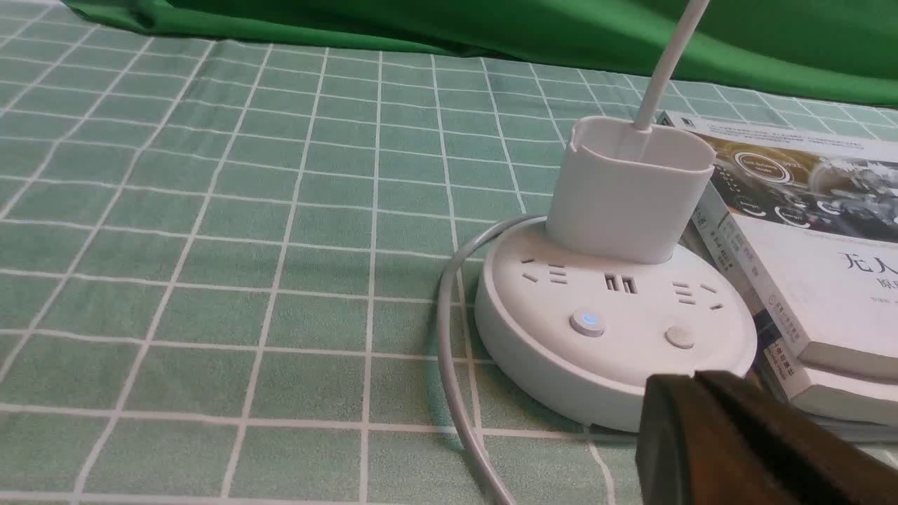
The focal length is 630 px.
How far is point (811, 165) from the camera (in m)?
0.45
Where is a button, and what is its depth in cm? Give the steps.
Location: (587, 323)
Opposite edges: (571, 316), (605, 328)
Size in the image = √((605 − 571)² + (328 − 316)²) = 36 px
Physical size ≈ 1.6 cm
Distance = focal length × physical size ÷ size in the image = 630 × 1.6 ÷ 36 = 28.0 cm
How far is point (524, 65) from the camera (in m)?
0.64
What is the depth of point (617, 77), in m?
0.64
